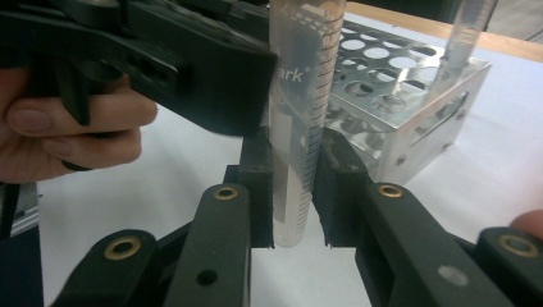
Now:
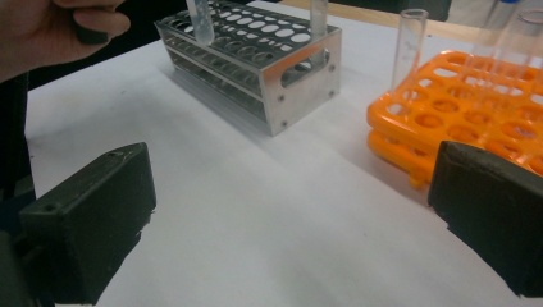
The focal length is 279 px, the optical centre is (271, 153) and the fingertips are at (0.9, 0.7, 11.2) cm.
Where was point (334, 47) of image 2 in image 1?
[473, 89]
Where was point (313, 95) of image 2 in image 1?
[429, 150]
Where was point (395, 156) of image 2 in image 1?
out of view
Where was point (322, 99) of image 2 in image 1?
[435, 153]
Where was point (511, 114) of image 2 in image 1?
out of view
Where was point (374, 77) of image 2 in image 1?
[496, 123]
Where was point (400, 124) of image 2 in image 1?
out of view
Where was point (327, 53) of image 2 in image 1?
[463, 97]
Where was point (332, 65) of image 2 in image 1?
[462, 112]
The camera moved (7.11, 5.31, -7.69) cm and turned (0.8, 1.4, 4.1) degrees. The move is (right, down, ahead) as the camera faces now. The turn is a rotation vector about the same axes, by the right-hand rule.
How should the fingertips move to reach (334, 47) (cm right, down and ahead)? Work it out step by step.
Match in image 1: (473, 89)
Lens distortion: small
Corrected for the turn = (473, 89) rotated by (-0.8, -1.4, -4.1) degrees = (457, 80)
Parallax in x = 457 - 334 = 123 px
Pixels from centre = 457 - 271 = 186 px
Depth = (focal length × move right - pixels from centre × move ahead) / parallax = (279 × 7.11 - 186 × (-7.69)) / 123 = (1983.69 - (-1430.34)) / 123 = 3414.03 / 123 = 27.8 cm
Right of the camera = (x - centre x) × depth / focal length = (334 - 271) × 27.8 / 279 = 6.3 cm
Down from the camera = (y - centre y) × depth / focal length = (47 - 153) × 27.8 / 279 = -10.6 cm
From the fingertips = (right, down, depth) - fingertips = (6.3, -10.6, 27.8) - (0.9, 0.7, 11.2) = (5.4, -11.3, 16.6) cm
Between the fingers? no
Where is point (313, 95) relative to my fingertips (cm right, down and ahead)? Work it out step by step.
Match in image 1: (429, 150)
Lens distortion: small
Corrected for the turn = (429, 150) rotated by (-0.8, -1.4, -4.1) degrees = (420, 143)
Parallax in x = 420 - 313 = 107 px
Pixels from centre = 420 - 271 = 149 px
Depth = (focal length × move right - pixels from centre × move ahead) / parallax = (279 × 7.11 - 149 × (-7.69)) / 107 = (1983.69 - (-1145.81)) / 107 = 3129.5 / 107 = 29.2 cm
Right of the camera = (x - centre x) × depth / focal length = (313 - 271) × 29.2 / 279 = 4.4 cm
Down from the camera = (y - centre y) × depth / focal length = (95 - 153) × 29.2 / 279 = -6.1 cm
From the fingertips = (right, down, depth) - fingertips = (4.4, -6.1, 29.2) - (0.9, 0.7, 11.2) = (3.5, -6.8, 18.0) cm
Between the fingers? no
